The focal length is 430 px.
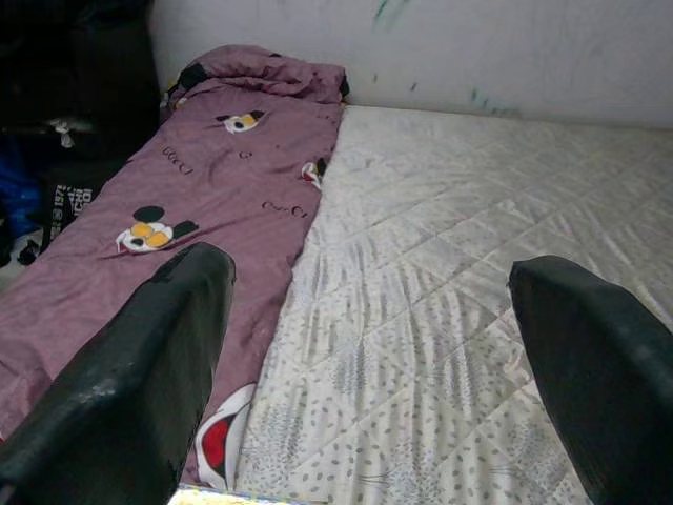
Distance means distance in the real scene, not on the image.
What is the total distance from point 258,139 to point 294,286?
1.581 ft

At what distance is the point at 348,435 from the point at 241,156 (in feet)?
2.166

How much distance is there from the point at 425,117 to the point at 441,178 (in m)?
0.368

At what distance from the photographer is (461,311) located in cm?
64.3

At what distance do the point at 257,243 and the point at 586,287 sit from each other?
2.182ft

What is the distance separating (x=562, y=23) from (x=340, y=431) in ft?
4.030

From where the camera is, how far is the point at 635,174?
3.465 ft

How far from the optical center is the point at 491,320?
0.632m

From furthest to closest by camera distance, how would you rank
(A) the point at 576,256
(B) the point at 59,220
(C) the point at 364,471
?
(B) the point at 59,220
(A) the point at 576,256
(C) the point at 364,471

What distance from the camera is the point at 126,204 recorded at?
0.799m

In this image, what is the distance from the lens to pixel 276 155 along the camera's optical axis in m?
0.952

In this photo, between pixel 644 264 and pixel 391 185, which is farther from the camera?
pixel 391 185

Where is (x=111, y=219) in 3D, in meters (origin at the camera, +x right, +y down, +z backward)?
(-0.398, -0.051, -0.763)

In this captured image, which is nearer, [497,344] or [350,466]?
[350,466]

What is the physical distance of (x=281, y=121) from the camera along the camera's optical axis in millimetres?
1093

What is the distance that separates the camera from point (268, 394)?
20.38 inches

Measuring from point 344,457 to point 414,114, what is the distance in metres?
1.053

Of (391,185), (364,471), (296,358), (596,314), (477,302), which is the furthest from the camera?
(391,185)

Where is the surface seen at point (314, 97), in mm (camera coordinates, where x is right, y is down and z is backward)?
(-59, -418, -1193)

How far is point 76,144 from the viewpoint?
108.5 cm

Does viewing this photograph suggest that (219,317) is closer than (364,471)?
Yes

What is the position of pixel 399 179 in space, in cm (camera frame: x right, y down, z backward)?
(14.0, -15.3, -95.8)

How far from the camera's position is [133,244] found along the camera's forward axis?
0.713 m
